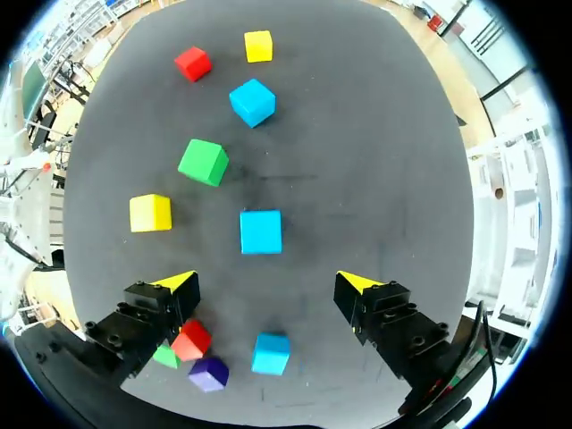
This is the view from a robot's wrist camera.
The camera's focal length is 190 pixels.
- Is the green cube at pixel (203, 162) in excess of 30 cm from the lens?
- no
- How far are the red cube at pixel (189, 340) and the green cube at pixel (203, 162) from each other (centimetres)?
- 15.8 cm
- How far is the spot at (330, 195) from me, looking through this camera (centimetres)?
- 16.8 cm
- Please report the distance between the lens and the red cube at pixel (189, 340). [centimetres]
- 12.8 cm
